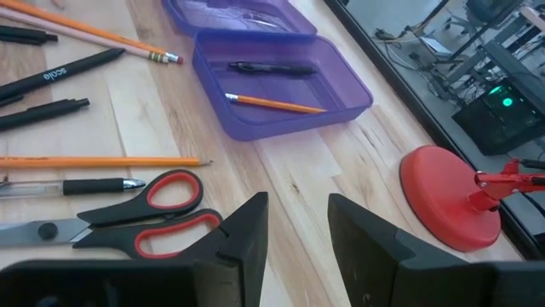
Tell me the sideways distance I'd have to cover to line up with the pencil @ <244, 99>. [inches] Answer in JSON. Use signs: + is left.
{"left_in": 2}
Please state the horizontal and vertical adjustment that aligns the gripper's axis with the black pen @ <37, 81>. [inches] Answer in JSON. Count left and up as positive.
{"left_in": 8, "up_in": 1}
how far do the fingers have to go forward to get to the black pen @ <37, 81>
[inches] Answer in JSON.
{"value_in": 6}
